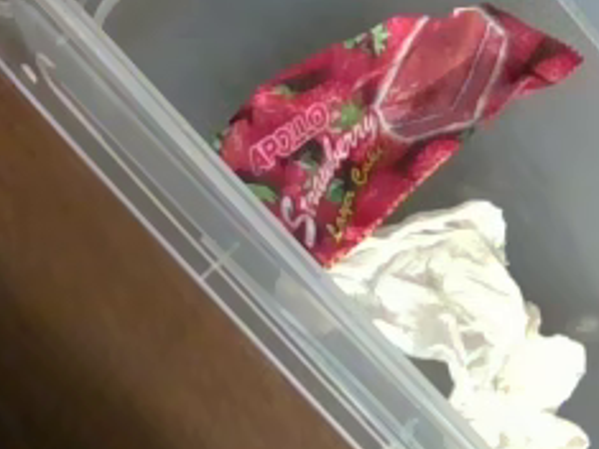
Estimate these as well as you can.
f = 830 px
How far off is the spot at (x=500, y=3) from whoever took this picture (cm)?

31.8 cm.

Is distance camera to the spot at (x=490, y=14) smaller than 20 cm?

Nope.

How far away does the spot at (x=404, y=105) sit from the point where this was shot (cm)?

28.4 cm.

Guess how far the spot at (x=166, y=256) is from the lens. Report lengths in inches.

10.7 in.

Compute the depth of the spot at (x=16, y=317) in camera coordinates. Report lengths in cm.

25.8 cm.

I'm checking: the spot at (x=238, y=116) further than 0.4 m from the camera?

Nope.

